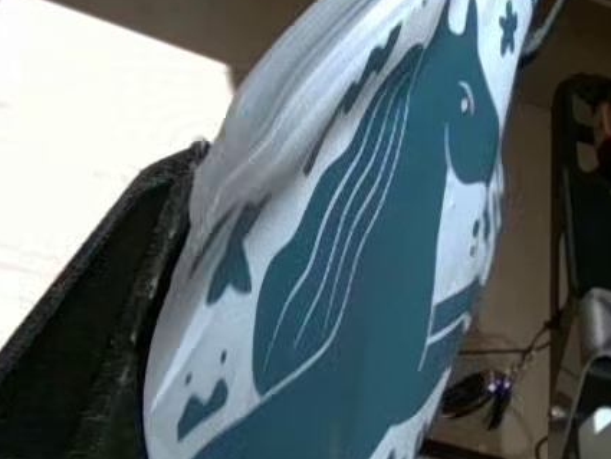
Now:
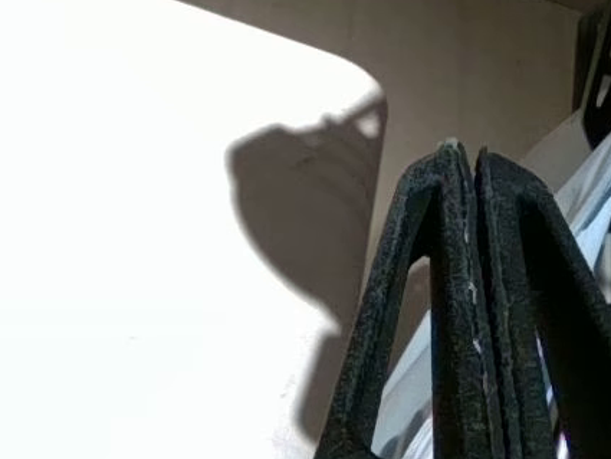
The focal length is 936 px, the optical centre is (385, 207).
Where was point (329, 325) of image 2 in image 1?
hidden
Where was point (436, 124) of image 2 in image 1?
hidden
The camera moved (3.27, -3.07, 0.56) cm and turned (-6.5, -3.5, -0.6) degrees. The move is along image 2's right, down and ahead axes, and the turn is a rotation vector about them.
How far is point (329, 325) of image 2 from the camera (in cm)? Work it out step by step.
Match in image 1: hidden, so can't triangulate
Depth by eye ≈ 39.4 cm
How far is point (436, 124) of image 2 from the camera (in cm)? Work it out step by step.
Match in image 1: hidden, so can't triangulate
Depth by eye ≈ 156.8 cm
